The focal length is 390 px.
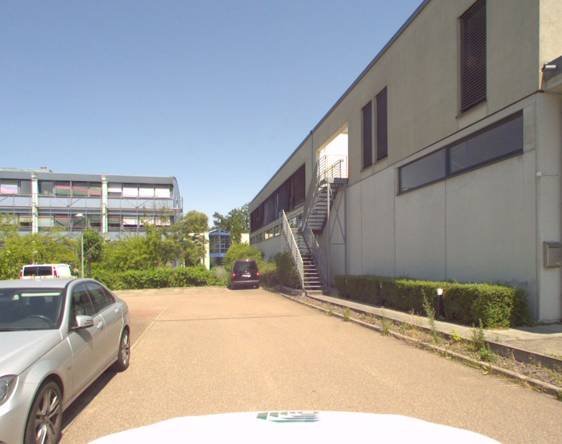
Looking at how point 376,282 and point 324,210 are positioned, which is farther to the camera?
point 324,210

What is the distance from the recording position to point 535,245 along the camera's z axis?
7947 mm

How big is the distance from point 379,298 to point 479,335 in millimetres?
6172

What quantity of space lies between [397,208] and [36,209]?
34328 millimetres

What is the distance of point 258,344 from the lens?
7.35 m

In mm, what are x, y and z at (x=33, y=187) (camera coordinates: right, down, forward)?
(-22442, -2954, 35767)

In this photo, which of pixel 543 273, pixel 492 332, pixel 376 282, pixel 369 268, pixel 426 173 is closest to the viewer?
pixel 492 332

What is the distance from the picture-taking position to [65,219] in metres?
42.0

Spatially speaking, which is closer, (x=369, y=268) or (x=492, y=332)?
(x=492, y=332)

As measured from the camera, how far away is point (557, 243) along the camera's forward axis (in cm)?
781

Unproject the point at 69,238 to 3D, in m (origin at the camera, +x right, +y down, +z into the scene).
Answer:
(-15.85, 1.27, 29.20)

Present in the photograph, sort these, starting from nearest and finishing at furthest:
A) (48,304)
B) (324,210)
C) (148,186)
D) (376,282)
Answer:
(48,304)
(376,282)
(324,210)
(148,186)

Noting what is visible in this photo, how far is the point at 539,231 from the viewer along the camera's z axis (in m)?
7.93

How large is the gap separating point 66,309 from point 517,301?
7946mm

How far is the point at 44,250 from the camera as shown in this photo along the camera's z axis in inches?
1151

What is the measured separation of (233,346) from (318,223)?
52.2 ft

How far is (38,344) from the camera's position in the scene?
10.8 ft

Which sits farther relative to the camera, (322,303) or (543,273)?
(322,303)

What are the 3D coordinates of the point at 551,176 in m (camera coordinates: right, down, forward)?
(5.58, -0.90, 8.07)

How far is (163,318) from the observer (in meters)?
11.6

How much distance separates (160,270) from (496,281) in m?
22.4

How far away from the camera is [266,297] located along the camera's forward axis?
1833cm

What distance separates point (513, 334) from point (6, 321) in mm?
7889
